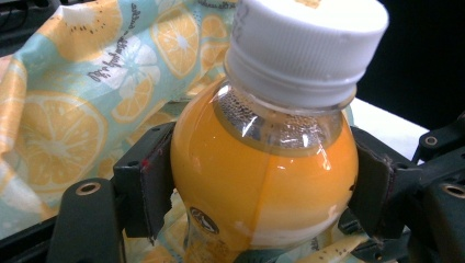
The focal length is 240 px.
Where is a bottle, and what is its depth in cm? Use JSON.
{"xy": [265, 161], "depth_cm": 6.6}
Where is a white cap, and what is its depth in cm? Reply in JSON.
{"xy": [303, 48], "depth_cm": 5.1}
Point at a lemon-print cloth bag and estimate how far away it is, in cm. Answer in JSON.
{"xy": [109, 69], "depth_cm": 12.3}
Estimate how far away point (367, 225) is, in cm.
8.0
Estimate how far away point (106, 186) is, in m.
0.067
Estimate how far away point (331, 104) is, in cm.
6.3
